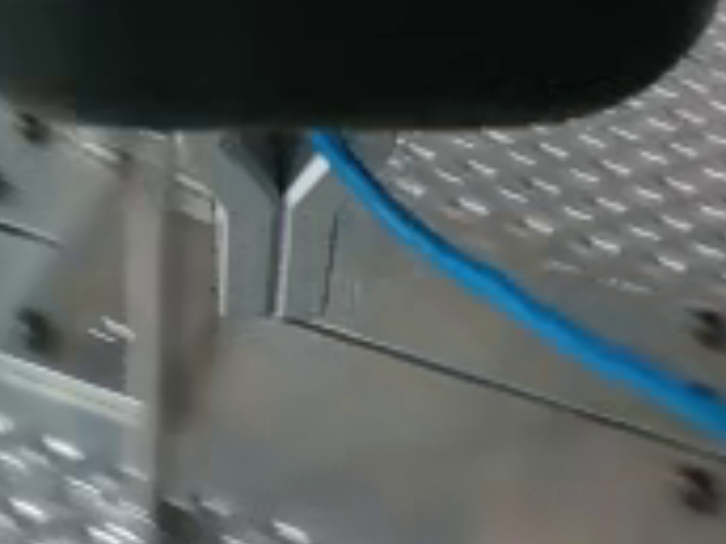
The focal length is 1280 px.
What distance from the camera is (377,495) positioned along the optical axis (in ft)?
1.077

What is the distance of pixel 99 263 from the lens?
0.362 metres

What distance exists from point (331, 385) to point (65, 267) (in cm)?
8.2

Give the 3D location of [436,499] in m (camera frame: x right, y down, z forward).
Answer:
(0.018, 0.057, 0.331)

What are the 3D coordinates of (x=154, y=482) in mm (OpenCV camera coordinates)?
(-48, 49, 293)

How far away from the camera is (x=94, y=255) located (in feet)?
1.197

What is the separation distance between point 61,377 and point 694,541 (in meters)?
0.163

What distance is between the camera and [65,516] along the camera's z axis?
0.307m

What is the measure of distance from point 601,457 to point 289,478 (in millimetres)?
83

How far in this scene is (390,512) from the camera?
32.6 centimetres

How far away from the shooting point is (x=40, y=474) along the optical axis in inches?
12.38

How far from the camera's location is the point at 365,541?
31.8cm

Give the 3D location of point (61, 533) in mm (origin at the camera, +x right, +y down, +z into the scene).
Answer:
(-72, 63, 304)

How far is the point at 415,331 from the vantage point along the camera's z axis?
372mm

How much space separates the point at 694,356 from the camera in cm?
38.3
